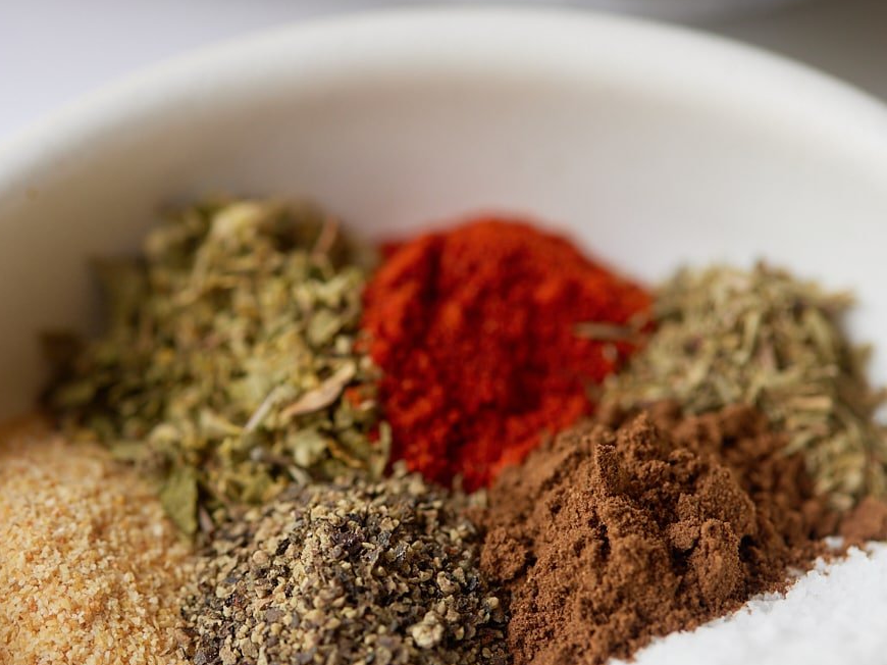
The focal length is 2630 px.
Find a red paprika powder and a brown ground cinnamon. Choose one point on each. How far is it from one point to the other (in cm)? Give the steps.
Red paprika powder: pixel (489, 342), depth ≈ 19.9 cm
Brown ground cinnamon: pixel (645, 534), depth ≈ 18.0 cm
Gap in the image plane ≈ 1.6 cm
Depth gap = 19.9 − 18.0 = 1.9 cm
Total distance = √(gap in the image plane² + depth gap²) = √(1.6² + 1.9²) = 2.5 cm
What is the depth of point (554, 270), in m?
0.203
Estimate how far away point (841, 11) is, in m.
0.258
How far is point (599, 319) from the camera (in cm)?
20.3
